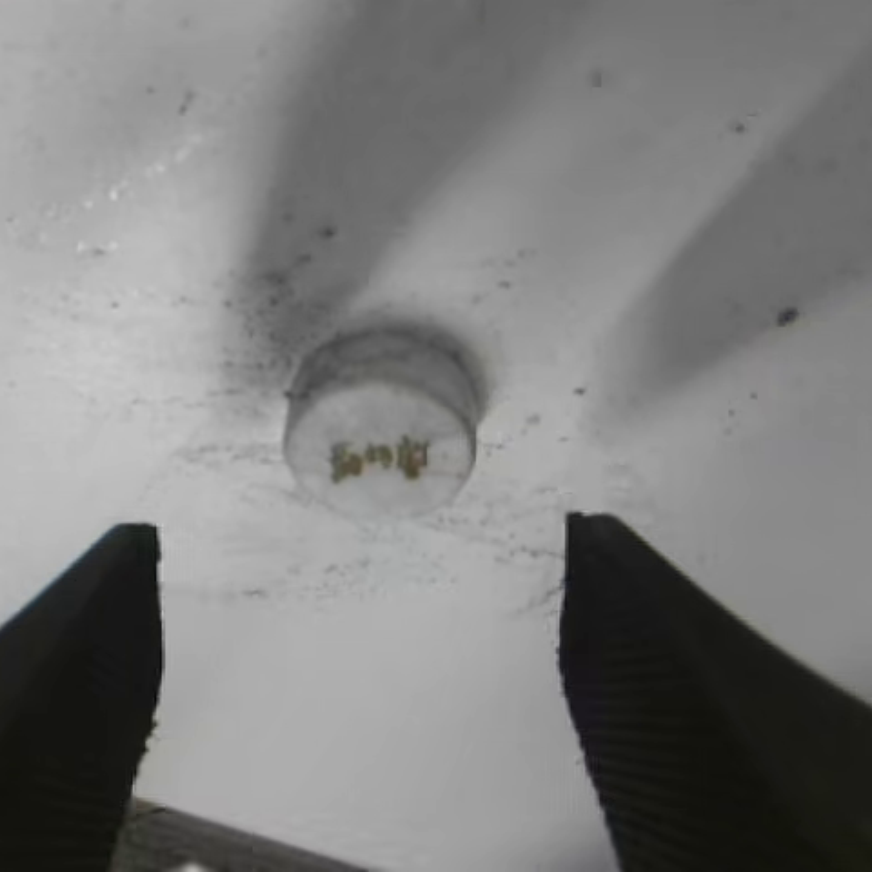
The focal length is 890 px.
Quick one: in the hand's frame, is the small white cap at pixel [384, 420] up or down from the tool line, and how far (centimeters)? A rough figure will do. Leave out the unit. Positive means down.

-2

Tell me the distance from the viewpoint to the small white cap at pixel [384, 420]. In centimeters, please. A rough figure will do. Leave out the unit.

13

